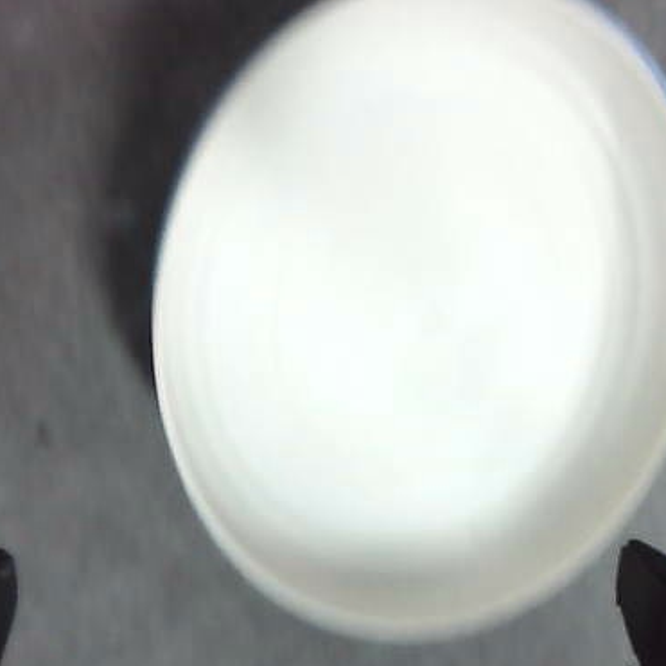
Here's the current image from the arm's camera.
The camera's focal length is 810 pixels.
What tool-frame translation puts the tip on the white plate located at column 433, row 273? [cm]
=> 3.6 to the right, then 0.8 up, then 15.8 forward
